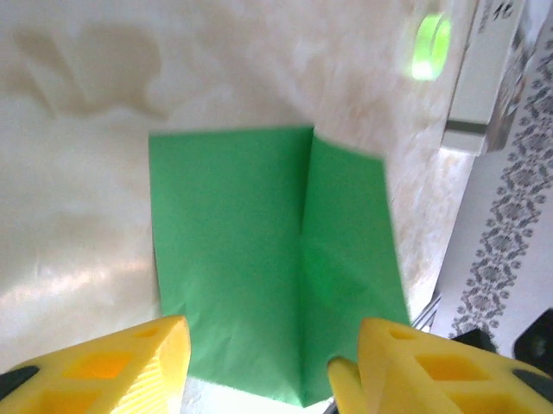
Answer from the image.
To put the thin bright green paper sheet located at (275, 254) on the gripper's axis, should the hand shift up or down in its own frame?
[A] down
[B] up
A

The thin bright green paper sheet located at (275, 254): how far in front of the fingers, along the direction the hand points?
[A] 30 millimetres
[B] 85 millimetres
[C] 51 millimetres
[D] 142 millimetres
B

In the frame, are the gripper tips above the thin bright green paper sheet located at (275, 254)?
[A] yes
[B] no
B

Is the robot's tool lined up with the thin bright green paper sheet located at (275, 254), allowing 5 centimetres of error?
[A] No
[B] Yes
B

